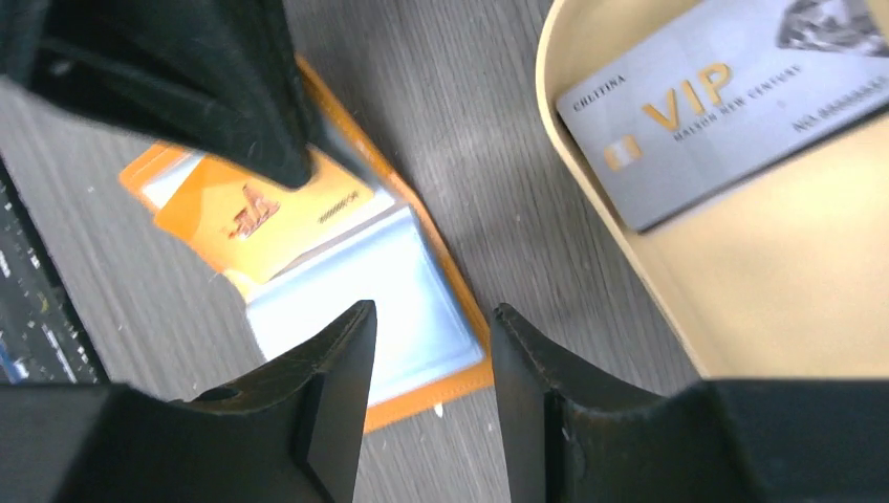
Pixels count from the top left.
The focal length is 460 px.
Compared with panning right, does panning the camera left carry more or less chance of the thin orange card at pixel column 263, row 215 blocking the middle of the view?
more
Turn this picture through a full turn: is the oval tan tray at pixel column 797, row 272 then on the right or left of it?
right
